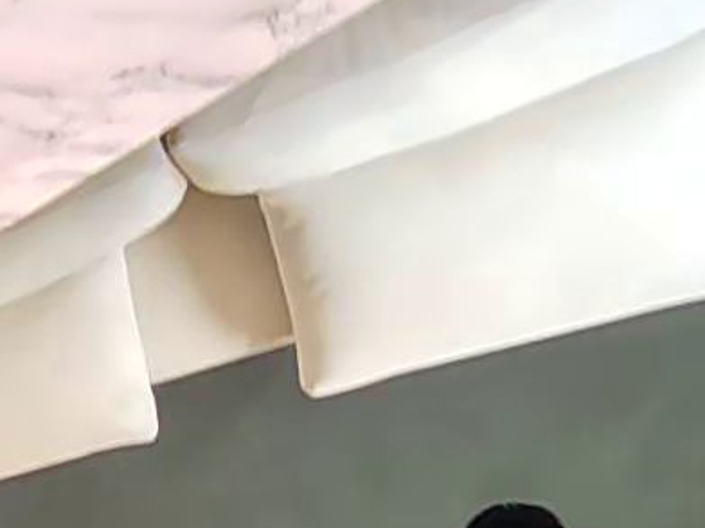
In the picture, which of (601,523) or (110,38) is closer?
(110,38)

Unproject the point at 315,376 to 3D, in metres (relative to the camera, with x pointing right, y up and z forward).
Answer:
(-0.025, -0.076, 0.658)

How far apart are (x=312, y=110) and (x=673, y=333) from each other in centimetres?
26.4

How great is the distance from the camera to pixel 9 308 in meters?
0.799

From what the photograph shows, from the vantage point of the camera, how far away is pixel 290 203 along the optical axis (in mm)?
687

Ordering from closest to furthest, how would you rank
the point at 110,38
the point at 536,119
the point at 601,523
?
1. the point at 110,38
2. the point at 601,523
3. the point at 536,119

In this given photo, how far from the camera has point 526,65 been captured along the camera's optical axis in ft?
2.053

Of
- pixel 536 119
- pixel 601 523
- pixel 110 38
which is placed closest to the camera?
pixel 110 38

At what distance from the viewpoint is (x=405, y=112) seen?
65.1 centimetres

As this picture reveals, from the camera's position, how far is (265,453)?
67.2 cm

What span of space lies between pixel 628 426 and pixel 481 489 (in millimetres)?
96

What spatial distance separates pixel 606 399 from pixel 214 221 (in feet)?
0.983

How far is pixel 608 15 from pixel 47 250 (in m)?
0.424

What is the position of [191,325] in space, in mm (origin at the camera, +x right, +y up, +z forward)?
(-117, -46, 705)

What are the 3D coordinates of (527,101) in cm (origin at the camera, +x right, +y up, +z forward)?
(10.3, 9.4, 63.2)

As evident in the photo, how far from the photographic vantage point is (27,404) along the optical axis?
767mm

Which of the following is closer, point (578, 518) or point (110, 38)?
point (110, 38)

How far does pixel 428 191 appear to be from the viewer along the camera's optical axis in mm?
649

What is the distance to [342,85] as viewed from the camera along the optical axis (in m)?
0.658

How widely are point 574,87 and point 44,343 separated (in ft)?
1.425

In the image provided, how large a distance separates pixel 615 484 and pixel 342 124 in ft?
0.925

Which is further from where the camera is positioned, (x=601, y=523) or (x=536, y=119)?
(x=536, y=119)

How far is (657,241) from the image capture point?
586mm
